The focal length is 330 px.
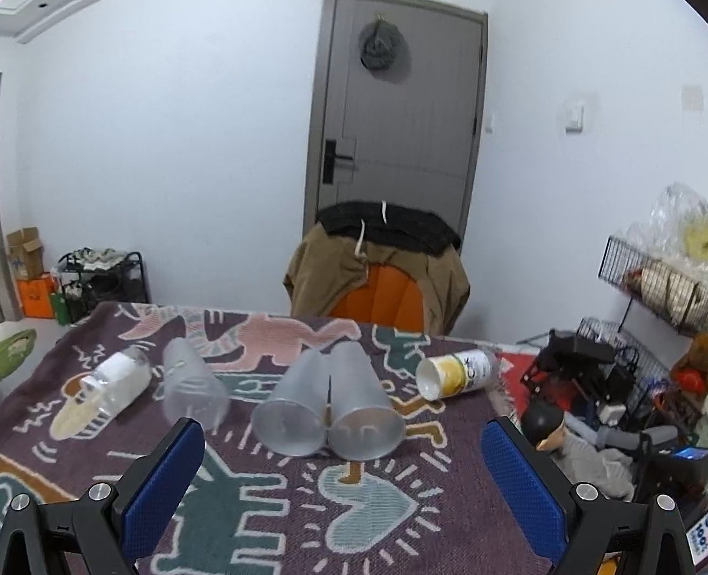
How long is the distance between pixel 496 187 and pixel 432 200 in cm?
40.5

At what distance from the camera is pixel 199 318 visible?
560mm

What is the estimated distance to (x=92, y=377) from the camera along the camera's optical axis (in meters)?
0.33

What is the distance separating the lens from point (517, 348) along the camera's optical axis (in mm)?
638

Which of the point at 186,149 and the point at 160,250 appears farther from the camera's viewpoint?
the point at 160,250

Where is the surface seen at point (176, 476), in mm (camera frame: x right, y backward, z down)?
(-53, -77, 55)

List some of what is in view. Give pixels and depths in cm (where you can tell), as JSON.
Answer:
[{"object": "clear jar", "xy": [116, 379]}, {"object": "yellow-white bottle", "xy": [455, 372], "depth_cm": 45.4}]

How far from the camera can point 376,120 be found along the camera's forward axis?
156.1 cm

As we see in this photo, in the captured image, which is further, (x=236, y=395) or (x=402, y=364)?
(x=402, y=364)

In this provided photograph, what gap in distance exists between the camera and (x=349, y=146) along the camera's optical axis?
1.61 metres

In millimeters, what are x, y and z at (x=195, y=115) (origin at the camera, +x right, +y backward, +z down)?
(-840, -1497, -963)

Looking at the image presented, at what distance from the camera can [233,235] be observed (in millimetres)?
1781

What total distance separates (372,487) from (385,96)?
1.70m

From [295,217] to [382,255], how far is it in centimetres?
80.4

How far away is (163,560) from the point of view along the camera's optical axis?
19.4 centimetres

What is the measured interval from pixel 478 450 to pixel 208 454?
0.34 m

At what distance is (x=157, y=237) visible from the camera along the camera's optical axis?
5.732ft
